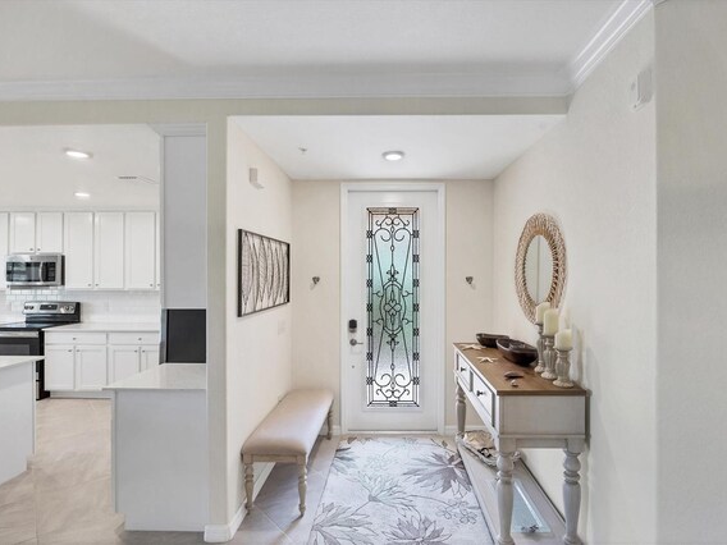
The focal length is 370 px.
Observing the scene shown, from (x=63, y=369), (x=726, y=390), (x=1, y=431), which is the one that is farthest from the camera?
(x=63, y=369)

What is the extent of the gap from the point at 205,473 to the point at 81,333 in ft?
11.7

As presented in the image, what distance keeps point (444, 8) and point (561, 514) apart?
9.01 ft

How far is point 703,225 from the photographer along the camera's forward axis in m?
1.33

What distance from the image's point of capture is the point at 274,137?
8.16 ft

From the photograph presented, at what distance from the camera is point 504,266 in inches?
125

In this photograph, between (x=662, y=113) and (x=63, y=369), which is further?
(x=63, y=369)

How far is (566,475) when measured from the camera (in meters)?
1.84

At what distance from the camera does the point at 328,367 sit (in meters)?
3.57

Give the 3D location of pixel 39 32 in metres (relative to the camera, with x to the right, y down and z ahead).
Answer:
(-1.48, -1.10, 1.79)

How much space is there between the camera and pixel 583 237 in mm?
1896

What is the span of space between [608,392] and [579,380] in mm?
280

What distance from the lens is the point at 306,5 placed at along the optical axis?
154 centimetres

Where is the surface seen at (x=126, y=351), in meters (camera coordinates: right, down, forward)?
(-2.85, 0.95, 4.65)

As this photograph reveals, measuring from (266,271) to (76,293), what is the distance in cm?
403

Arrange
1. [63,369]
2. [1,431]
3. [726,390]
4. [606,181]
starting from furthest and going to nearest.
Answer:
[63,369], [1,431], [606,181], [726,390]

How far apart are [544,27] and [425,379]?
2.88 meters

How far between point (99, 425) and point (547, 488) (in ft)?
13.8

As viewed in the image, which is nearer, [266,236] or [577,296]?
[577,296]

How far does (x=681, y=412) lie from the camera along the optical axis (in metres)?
1.34

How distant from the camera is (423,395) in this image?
11.7 feet

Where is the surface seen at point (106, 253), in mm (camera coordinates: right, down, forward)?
(-3295, -239, 4980)
